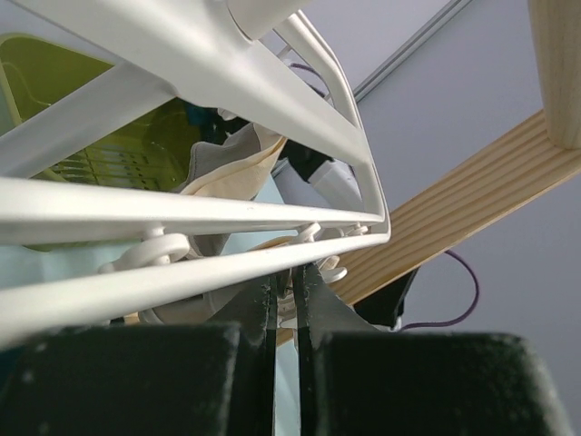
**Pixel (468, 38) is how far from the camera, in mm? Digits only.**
802

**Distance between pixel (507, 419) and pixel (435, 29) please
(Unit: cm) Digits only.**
97.5

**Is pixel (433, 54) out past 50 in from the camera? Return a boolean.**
False

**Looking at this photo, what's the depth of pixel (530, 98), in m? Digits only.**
0.729

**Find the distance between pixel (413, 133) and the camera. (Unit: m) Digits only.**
0.865

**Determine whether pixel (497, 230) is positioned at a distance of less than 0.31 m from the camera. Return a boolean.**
False

